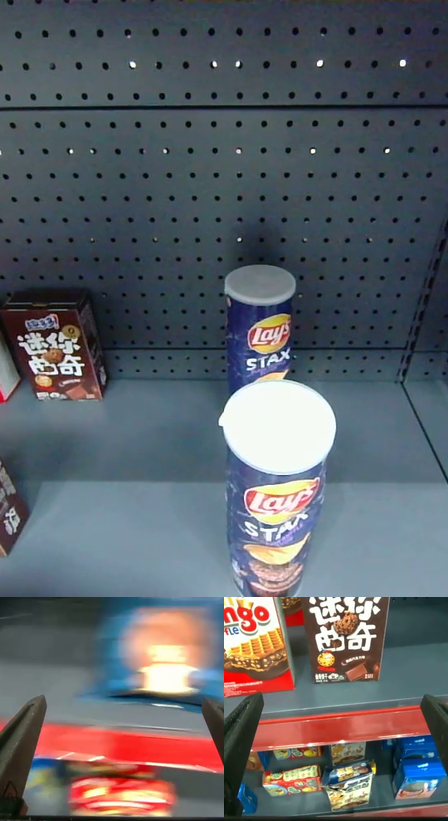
How much farther than point (376,719) is the shelf at pixel (407,671) from the camera, in inches? -> Approx. 1.7 in
How much farther than point (262,611) is point (251,659) from the camera, in inches? -> Approx. 1.3 in
How much farther than point (250,711) is point (361,757) from the camera, in inches? -> Approx. 21.2 in
How much farther than point (420,647) is point (299,804) from the camera, in inches? -> Approx. 8.8 in
